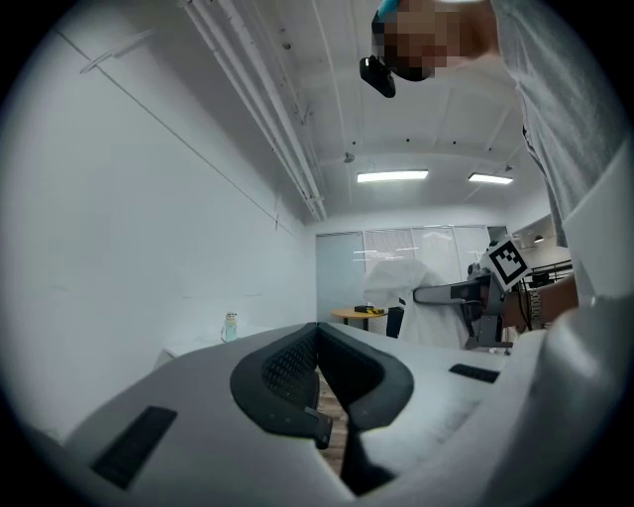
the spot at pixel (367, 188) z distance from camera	347 cm
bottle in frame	yes
